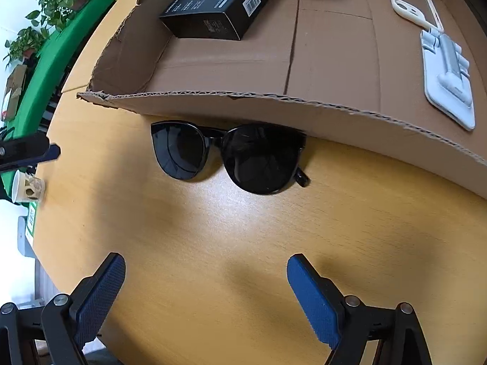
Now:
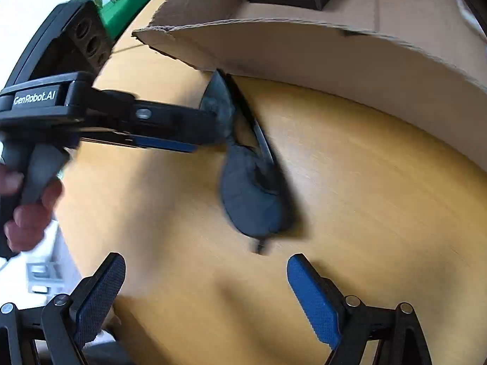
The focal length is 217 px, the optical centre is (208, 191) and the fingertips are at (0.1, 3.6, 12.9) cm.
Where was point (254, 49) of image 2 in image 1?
[174, 103]
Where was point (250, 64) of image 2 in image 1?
[177, 109]
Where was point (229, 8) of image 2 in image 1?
[161, 45]
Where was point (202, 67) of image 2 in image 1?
[141, 112]
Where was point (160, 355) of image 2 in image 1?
[148, 356]
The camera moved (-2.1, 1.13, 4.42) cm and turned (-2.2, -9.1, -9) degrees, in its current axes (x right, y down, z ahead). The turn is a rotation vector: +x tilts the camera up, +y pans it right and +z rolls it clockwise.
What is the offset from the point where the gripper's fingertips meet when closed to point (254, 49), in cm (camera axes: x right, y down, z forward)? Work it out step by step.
In image 1: (174, 103)
Lens distortion: too large to triangulate
Depth ≈ 11.2 cm
Right of the camera ≈ 2.9 cm
Down from the camera ≈ -8.9 cm
From the fingertips = (right, down, depth) − fingertips = (2.9, -8.9, 11.2) − (0.1, 3.6, 12.9) = (2.8, -12.5, -1.7) cm
Between the fingers? no
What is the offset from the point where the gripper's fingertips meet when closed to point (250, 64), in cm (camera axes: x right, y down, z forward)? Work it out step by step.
In image 1: (177, 109)
Lens distortion: too large to triangulate
Depth ≈ 14.2 cm
Right of the camera ≈ 3.2 cm
Down from the camera ≈ -9.7 cm
From the fingertips = (right, down, depth) − fingertips = (3.2, -9.7, 14.2) − (0.1, 3.6, 12.9) = (3.1, -13.3, 1.3) cm
Between the fingers? no
